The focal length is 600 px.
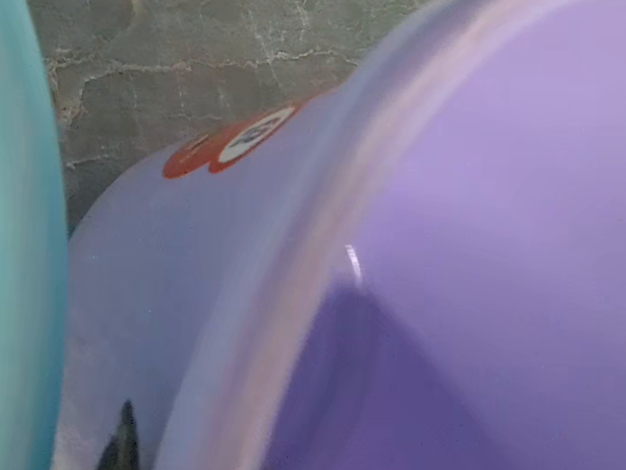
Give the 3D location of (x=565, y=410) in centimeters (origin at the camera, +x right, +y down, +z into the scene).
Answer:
(6.2, 4.1, 18.7)

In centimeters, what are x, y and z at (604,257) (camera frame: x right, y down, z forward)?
(6.6, 0.3, 16.6)

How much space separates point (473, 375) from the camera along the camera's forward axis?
20.6 cm

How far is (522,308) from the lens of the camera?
19.0 cm

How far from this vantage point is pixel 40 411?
75mm

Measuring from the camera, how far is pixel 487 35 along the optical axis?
0.250 ft

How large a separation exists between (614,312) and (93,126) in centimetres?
19.9

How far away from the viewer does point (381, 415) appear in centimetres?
22.2

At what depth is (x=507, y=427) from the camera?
0.198 metres

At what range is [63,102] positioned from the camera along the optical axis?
0.812 ft

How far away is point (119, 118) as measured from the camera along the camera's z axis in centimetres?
26.4

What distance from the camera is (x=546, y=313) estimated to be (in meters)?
0.185

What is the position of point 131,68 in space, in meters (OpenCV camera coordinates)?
(-0.087, -0.074, 0.271)
